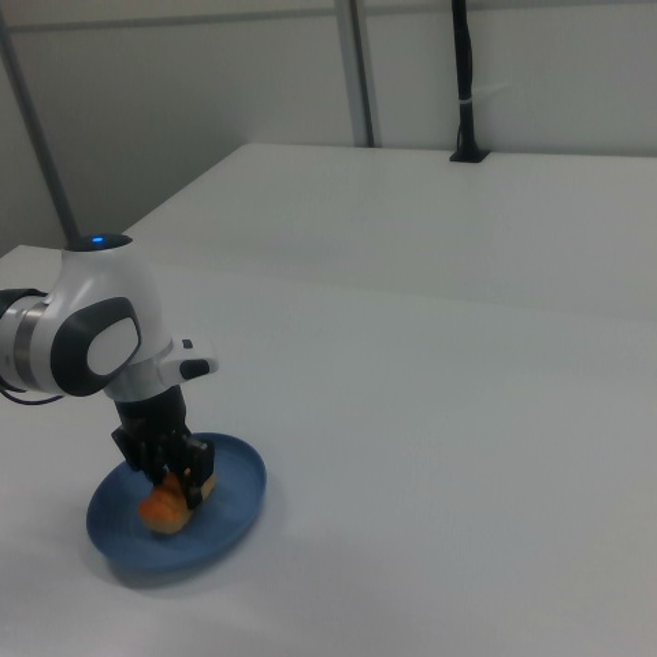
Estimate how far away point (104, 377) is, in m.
0.81
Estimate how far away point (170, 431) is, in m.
0.95
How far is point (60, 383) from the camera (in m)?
0.79
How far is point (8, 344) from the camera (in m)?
0.80
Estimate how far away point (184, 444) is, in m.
0.96
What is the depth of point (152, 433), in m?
0.94
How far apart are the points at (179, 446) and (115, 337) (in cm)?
19.5
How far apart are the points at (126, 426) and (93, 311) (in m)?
0.19
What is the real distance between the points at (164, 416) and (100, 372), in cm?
14.5
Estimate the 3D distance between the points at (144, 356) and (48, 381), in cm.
12.2
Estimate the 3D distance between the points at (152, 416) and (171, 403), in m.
0.03
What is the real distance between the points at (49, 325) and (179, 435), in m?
0.23
